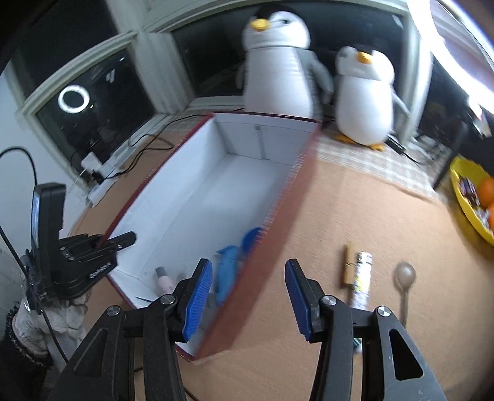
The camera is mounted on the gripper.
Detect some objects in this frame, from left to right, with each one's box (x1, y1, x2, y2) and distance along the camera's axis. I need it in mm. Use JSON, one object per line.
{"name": "white power strip", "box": [87, 177, 119, 207], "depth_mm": 398}
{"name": "pink bottle", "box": [156, 267, 176, 296], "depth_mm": 234}
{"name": "penguin plush toy", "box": [335, 46, 409, 150], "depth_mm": 240}

